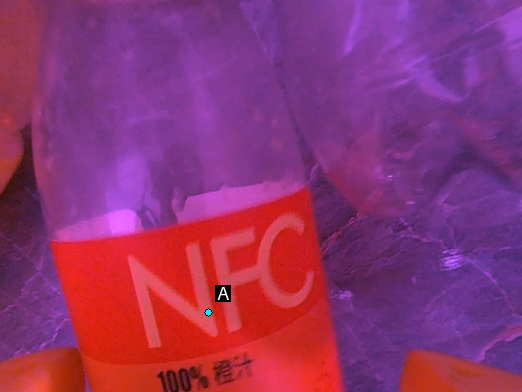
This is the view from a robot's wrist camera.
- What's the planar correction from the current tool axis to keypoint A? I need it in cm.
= 0.6 to the left; 2.5 up
